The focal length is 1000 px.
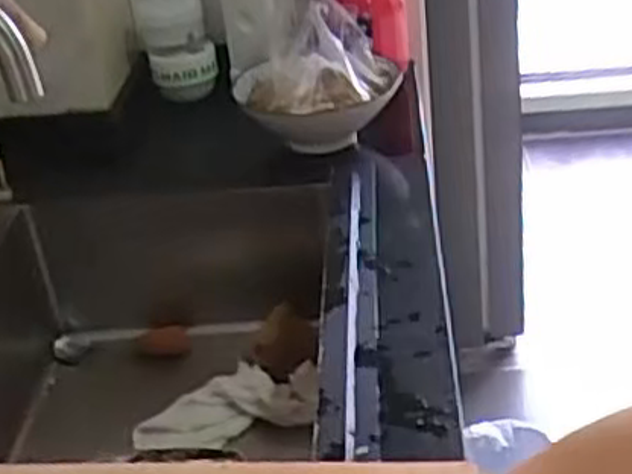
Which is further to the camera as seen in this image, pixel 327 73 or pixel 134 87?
pixel 134 87

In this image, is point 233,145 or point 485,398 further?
point 485,398

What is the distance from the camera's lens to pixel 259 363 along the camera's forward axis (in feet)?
3.394

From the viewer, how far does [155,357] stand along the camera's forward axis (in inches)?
44.05

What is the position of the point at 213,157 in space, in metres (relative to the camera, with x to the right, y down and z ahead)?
(-0.126, -0.098, 1.225)

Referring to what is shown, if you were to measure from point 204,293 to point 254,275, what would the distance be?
80mm

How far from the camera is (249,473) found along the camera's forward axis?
681 mm

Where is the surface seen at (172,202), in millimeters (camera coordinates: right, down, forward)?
(-159, -38, 1110)

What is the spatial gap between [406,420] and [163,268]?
562mm

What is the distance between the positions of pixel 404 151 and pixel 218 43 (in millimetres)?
291

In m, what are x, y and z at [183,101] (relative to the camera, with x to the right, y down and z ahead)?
(-0.172, -0.176, 1.289)

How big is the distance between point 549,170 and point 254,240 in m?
1.517

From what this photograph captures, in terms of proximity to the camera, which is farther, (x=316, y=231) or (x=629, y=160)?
(x=629, y=160)

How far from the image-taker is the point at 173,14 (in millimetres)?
1298

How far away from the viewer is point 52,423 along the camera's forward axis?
1.078m

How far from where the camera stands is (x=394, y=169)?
3.688 feet

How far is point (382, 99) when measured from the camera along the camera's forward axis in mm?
1070

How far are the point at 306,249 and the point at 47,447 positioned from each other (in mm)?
378

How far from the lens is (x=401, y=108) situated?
1102mm

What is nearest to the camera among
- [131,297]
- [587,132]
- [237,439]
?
[237,439]

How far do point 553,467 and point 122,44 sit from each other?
95.4cm

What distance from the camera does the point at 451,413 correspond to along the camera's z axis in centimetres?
75.3

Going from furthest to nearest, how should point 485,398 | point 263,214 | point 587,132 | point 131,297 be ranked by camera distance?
1. point 587,132
2. point 485,398
3. point 131,297
4. point 263,214
